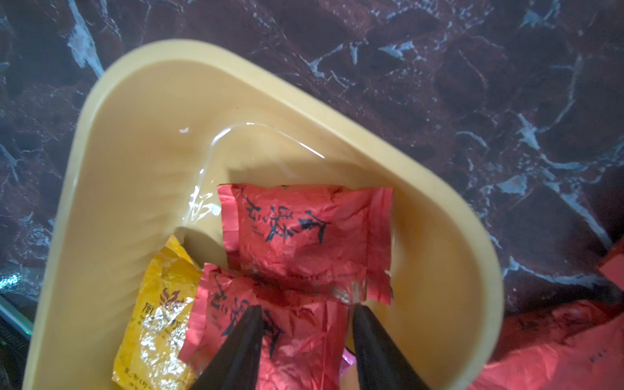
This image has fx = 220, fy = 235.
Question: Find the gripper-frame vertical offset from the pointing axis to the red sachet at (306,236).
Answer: 0.9 inches up

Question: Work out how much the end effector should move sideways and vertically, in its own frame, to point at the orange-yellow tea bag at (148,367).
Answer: 4.0 inches left and 2.7 inches down

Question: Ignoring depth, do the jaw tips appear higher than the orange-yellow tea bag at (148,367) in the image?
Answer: yes

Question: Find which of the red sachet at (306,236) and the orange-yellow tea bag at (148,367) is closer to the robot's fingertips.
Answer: red sachet

